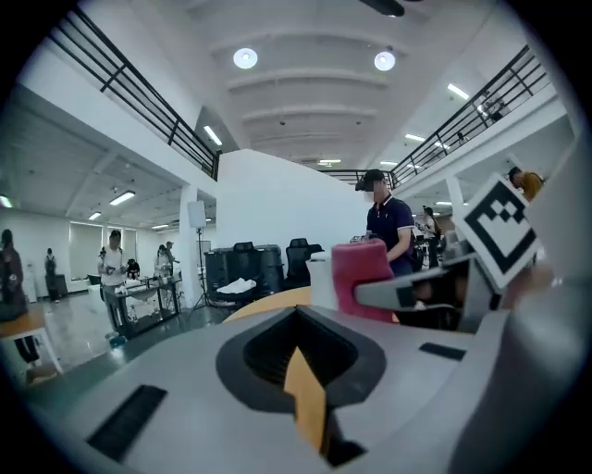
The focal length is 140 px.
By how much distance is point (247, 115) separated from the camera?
442.9 cm

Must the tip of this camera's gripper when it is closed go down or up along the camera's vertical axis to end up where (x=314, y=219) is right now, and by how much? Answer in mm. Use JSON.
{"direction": "up", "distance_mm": 450}

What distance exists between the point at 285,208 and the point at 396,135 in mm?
6039

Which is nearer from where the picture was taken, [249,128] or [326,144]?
[249,128]

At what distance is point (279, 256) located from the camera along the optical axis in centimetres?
252.6

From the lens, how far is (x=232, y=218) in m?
3.17

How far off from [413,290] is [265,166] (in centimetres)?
374.2

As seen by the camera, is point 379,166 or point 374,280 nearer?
point 374,280

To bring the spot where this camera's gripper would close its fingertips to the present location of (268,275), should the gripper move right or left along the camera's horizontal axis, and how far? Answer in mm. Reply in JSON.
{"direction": "left", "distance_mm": 458}

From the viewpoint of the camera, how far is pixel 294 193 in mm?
3187

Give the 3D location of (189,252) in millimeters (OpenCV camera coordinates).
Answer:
(-1958, 277, 2222)

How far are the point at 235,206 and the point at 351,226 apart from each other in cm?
281.5

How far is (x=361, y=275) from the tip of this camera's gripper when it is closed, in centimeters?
8.4

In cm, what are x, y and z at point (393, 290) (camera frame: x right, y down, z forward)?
(10.0, 5.4, 12.0)

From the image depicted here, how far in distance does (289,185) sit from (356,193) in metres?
1.66

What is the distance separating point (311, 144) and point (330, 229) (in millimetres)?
5853

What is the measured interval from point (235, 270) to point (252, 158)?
2.81 meters

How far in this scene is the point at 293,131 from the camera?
223.45 inches

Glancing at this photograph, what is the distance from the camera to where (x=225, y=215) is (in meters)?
3.19

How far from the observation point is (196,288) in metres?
2.27

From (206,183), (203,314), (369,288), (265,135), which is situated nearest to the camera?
(369,288)

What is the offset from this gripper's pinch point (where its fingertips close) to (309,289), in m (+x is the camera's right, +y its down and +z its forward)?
(0.087, 0.291, 0.781)

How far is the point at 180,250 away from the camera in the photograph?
7.254 feet

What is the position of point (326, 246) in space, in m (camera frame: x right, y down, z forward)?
(0.712, 0.211, 3.076)

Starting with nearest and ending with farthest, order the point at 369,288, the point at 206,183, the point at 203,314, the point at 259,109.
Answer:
the point at 369,288, the point at 203,314, the point at 206,183, the point at 259,109

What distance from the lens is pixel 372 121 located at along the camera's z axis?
481.5 centimetres

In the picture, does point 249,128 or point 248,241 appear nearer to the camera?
point 248,241
